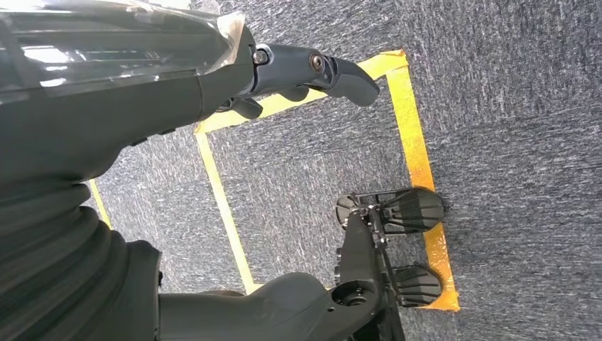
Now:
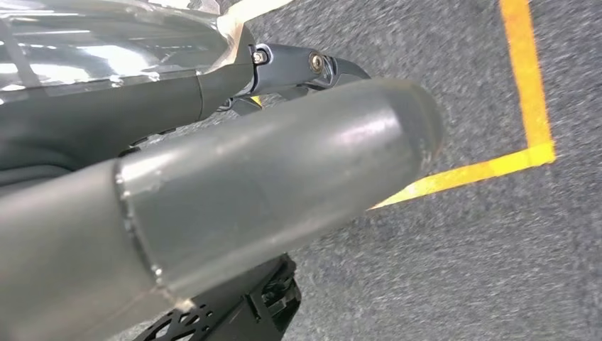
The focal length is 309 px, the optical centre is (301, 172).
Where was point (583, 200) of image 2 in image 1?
out of view
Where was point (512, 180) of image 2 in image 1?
out of view
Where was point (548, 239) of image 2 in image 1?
out of view
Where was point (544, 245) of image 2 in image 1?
out of view
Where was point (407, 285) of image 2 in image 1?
out of view
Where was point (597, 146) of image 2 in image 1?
out of view
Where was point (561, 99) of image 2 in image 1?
out of view
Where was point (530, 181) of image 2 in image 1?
out of view
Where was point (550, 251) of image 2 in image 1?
out of view
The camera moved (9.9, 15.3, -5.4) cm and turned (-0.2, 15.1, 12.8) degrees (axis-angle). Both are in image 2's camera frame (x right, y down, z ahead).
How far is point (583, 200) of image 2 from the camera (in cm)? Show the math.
Match in image 1: out of view, so can't triangulate
Depth: about 58.3 cm
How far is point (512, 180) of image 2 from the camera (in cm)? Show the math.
Match in image 1: out of view, so can't triangulate
Depth: about 58.2 cm
